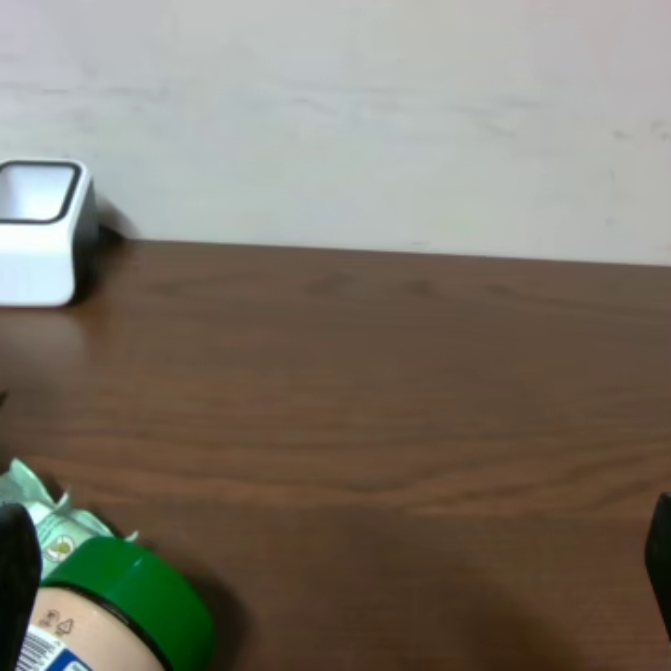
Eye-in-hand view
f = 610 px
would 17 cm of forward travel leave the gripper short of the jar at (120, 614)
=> no
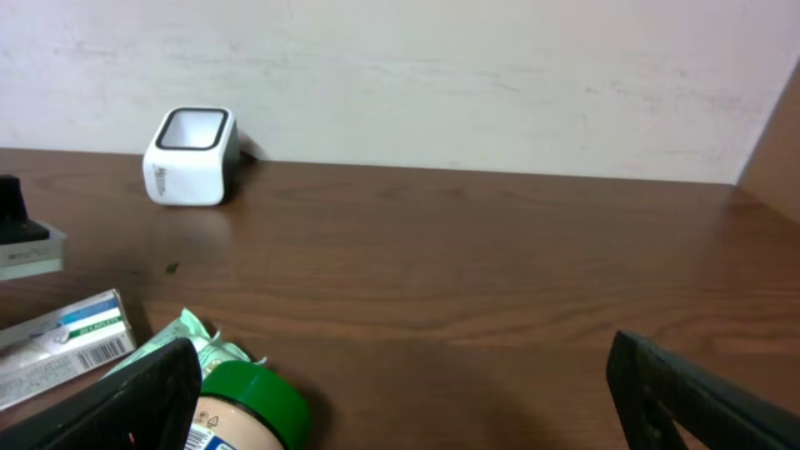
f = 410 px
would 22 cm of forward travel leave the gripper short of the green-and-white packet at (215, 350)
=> no
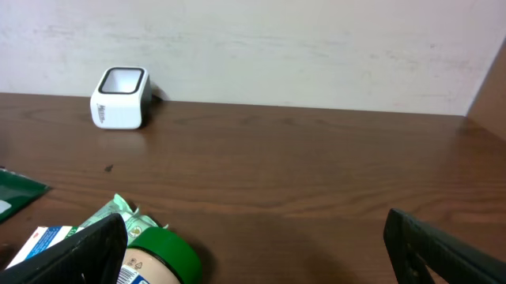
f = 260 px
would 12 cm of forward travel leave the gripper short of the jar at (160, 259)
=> no
